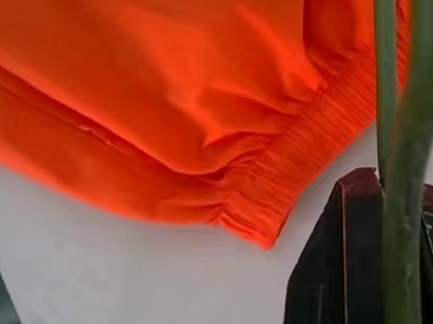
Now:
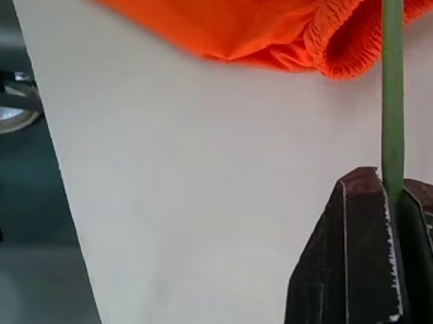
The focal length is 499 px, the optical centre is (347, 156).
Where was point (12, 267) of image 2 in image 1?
out of view
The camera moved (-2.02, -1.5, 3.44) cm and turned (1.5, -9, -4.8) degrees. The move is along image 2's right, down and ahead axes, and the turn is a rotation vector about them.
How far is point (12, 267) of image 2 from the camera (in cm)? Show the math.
Match in image 1: out of view, so can't triangulate
Depth ≈ 39.8 cm
